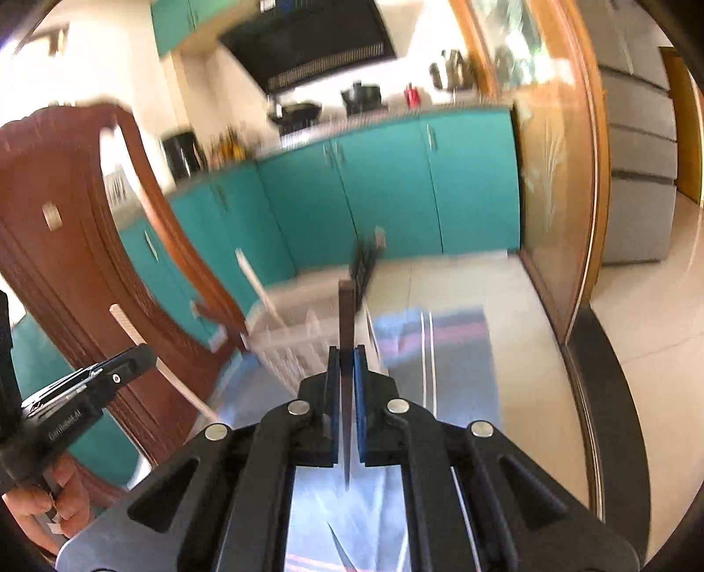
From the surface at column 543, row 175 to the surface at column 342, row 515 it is 1.122 m.
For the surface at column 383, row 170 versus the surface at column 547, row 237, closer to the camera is the surface at column 547, row 237.
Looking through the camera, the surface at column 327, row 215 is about 1.313 m away.
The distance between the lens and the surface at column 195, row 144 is 1.018 m.
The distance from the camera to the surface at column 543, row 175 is 0.753 m.
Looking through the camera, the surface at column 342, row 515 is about 0.218 m away.
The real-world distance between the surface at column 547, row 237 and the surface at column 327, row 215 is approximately 1.014 m.
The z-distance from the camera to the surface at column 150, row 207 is 0.318 m.
